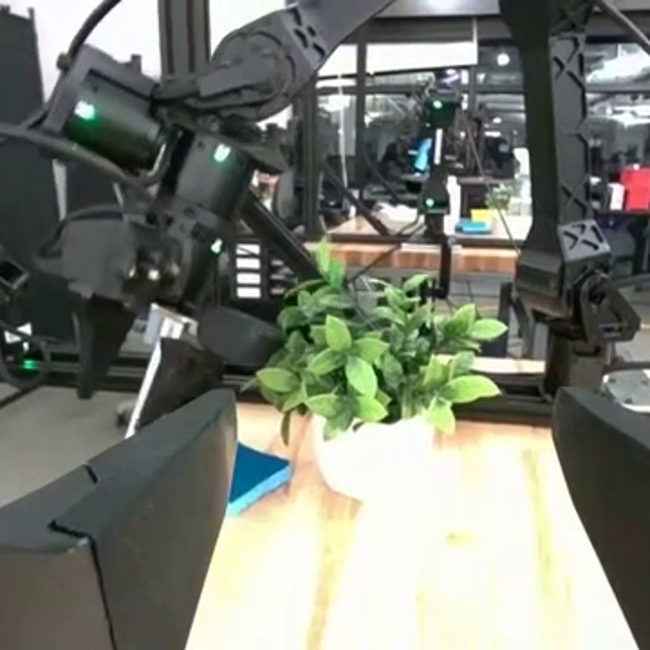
<question>Say the move that gets the fingers lined up with the blue sponge seen at (260, 475). Give it in cm.</question>
<answer>left: 7.7 cm, down: 19.8 cm</answer>
<question>How much approach distance remains between the fingertips and the blue sponge seen at (260, 475) (cm)?</question>
<answer>25.8 cm</answer>
